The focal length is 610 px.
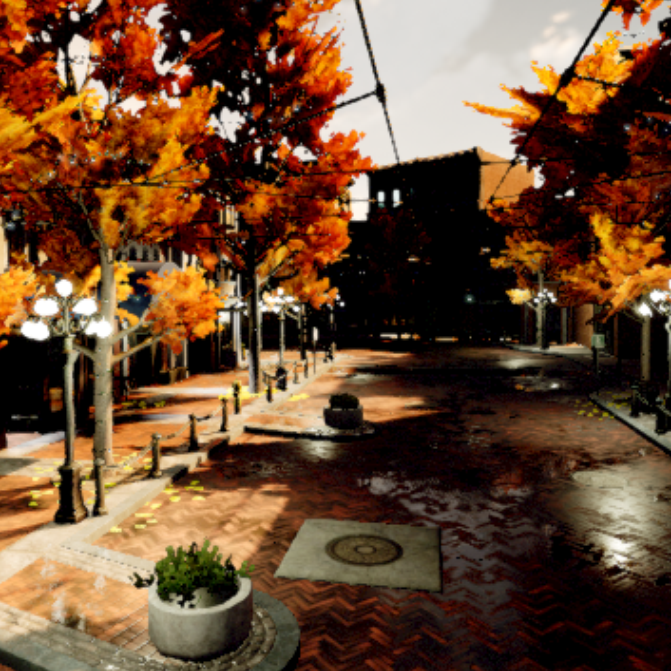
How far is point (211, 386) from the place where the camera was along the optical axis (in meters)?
23.1

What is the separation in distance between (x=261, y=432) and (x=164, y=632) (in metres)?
10.2

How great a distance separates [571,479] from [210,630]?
8561mm

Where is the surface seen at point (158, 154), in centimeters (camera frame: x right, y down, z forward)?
(-333, -338, 1105)

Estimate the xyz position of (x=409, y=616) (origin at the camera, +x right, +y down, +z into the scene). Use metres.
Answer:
(0.79, 3.11, 6.89)

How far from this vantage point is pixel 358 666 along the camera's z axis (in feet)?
19.5

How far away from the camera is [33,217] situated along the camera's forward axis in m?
11.2

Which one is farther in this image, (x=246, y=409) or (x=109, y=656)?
(x=246, y=409)

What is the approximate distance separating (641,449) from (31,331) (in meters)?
13.0

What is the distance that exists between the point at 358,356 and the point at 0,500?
26793 millimetres

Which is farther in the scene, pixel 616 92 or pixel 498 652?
pixel 616 92

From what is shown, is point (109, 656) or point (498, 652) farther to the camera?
point (498, 652)

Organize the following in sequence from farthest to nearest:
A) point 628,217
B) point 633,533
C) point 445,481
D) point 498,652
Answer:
point 628,217 > point 445,481 > point 633,533 > point 498,652

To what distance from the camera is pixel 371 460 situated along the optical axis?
1325 cm

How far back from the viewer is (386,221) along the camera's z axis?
47774 mm

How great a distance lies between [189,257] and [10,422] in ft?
41.4

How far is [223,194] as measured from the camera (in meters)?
20.3

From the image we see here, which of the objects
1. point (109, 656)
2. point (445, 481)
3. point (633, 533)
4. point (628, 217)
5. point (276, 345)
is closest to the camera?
point (109, 656)

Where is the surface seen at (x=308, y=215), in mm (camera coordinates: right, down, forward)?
(-913, -3798, 19110)

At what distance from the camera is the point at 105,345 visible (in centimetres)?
1128

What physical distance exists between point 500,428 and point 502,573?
8.79 metres

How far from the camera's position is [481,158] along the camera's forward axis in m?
47.1

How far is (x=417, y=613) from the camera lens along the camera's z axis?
22.9ft
